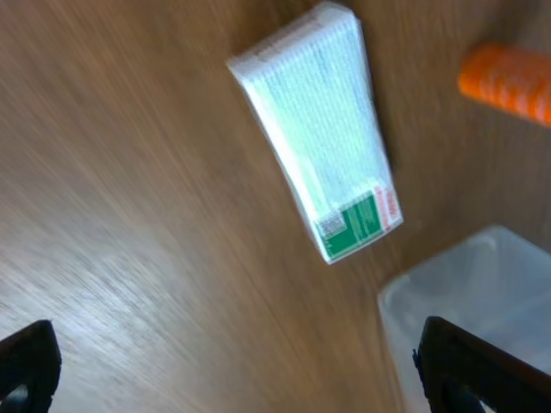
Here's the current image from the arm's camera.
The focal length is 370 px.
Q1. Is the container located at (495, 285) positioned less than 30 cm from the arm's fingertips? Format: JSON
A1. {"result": true}

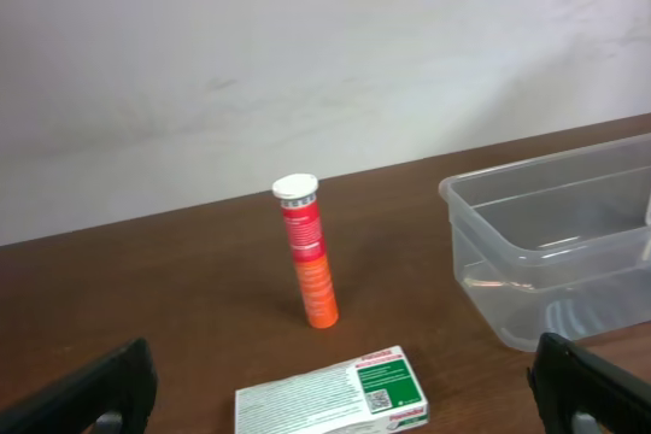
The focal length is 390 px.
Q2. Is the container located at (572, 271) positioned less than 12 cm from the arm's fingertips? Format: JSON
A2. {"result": false}

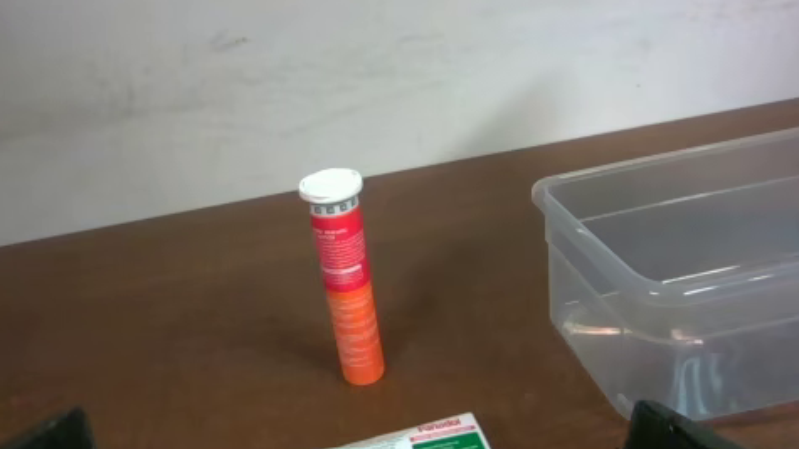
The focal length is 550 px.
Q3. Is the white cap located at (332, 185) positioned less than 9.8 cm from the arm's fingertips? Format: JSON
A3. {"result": false}

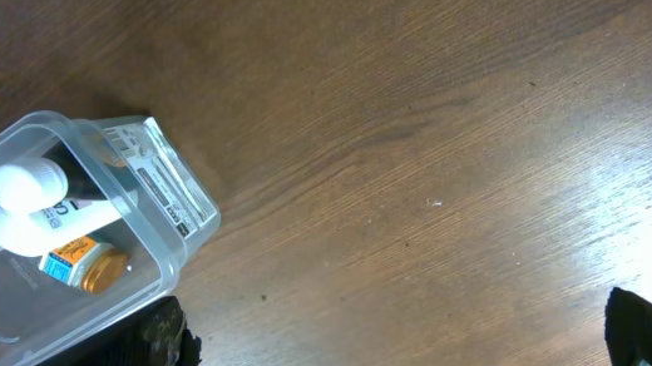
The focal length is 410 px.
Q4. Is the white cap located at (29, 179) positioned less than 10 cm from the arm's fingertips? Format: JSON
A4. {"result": false}

